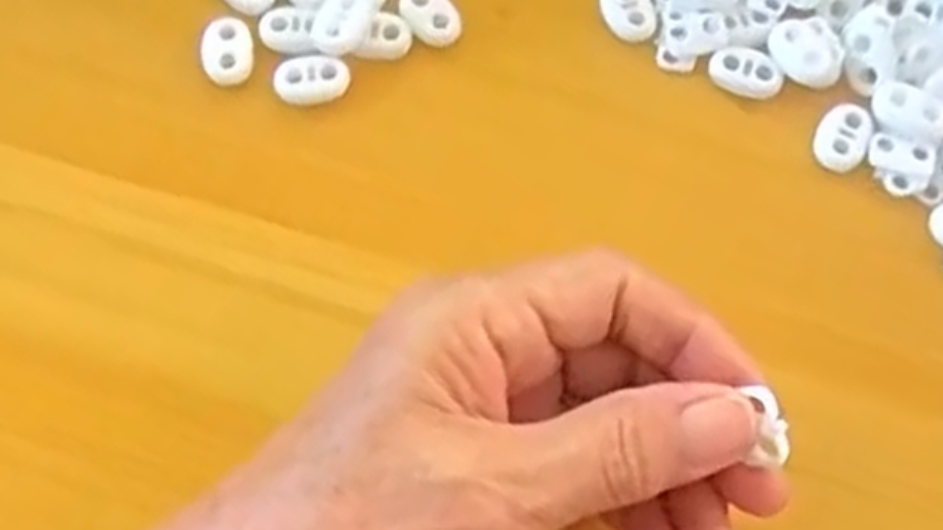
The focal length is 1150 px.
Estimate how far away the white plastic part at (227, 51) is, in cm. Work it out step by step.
Endpoints: (226, 16), (226, 87)
Real span ≈ 2.2 cm
Apparent span = 87 - 16 = 71 px
Depth = focal length * real span / apparent span = 1150 * 2.2 / 71 = 35.6 cm
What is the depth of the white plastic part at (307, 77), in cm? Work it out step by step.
Endpoints: (272, 84), (351, 77)
Real span ≈ 2.4 cm
Apparent span = sqrt((351 - 272)^2 + (84 - 77)^2) = 79 px
Depth = focal length * real span / apparent span = 1150 * 2.4 / 79 = 34.9 cm
